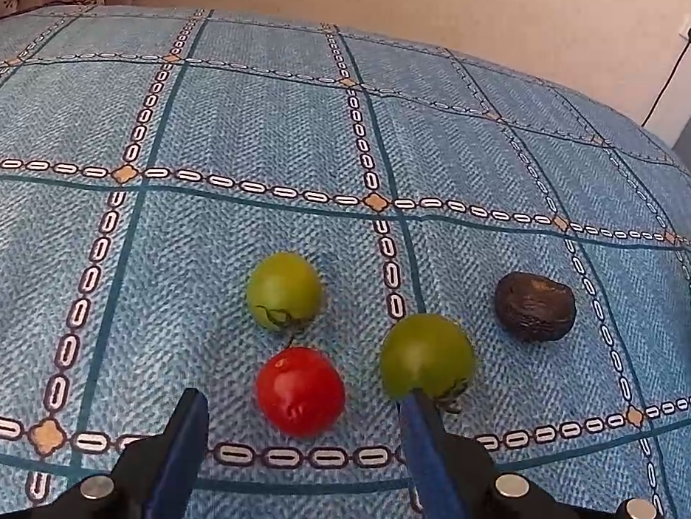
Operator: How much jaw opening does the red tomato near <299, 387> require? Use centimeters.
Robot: 2.5 centimeters
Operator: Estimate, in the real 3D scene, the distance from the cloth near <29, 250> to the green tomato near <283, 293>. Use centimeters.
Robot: 11.1 centimeters
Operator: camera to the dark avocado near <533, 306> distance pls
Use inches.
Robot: 7.0 inches
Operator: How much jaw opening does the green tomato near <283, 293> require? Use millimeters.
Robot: 28 millimeters
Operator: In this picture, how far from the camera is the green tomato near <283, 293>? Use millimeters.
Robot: 160 millimeters
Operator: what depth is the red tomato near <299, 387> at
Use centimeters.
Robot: 12.5 centimeters
